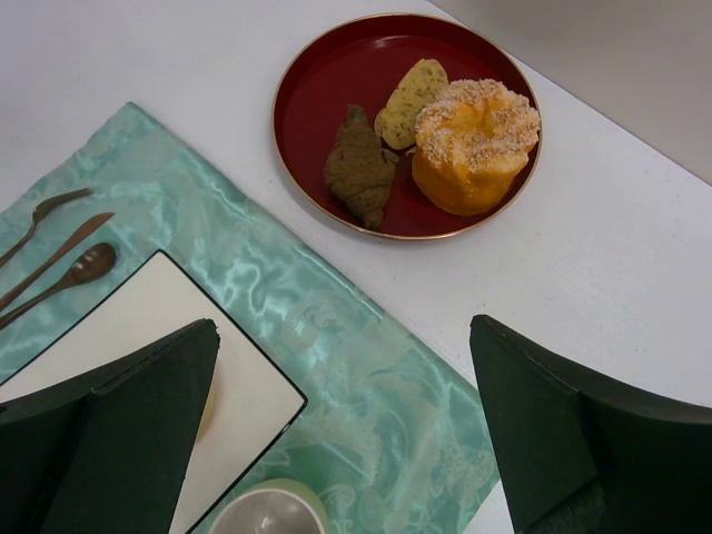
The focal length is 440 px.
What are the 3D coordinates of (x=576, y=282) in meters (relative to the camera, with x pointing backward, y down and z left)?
(-0.456, 0.012, -0.228)

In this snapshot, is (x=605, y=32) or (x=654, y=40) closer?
(x=654, y=40)

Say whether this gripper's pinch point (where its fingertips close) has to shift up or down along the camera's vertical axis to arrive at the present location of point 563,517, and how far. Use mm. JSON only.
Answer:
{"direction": "down", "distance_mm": 27}

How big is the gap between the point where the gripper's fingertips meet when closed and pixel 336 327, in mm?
283

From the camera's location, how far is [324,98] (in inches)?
20.40

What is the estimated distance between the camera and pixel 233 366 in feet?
1.331

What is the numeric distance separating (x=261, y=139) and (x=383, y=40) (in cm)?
20.4

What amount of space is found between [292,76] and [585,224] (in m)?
0.370

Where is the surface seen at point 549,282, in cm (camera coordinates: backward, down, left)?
(-45.5, 1.2, -19.8)

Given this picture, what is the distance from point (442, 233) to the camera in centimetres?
46.1

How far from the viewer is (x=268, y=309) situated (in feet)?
1.422

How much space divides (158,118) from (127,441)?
499 mm

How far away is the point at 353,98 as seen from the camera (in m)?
0.520

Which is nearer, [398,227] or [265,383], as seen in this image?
[265,383]

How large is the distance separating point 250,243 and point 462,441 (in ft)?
0.918

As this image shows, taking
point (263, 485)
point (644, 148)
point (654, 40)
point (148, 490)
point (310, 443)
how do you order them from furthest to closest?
point (644, 148) > point (654, 40) > point (310, 443) > point (263, 485) > point (148, 490)

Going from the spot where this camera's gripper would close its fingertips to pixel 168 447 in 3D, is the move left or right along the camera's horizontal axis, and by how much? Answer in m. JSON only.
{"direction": "left", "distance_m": 0.044}

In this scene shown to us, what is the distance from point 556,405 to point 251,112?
0.506m

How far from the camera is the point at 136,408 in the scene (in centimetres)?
9.7

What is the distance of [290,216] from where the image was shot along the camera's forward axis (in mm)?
471

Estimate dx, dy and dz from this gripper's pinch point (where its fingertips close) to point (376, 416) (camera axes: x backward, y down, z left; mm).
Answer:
(-255, 115, -22)

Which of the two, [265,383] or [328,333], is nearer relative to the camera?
[265,383]

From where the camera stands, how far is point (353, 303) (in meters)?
0.434

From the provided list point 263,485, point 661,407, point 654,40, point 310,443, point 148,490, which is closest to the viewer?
point 661,407

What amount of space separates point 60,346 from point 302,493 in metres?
0.271

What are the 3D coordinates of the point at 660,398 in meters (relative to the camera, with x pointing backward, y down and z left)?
(-0.075, 0.022, -0.052)

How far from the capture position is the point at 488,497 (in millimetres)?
383
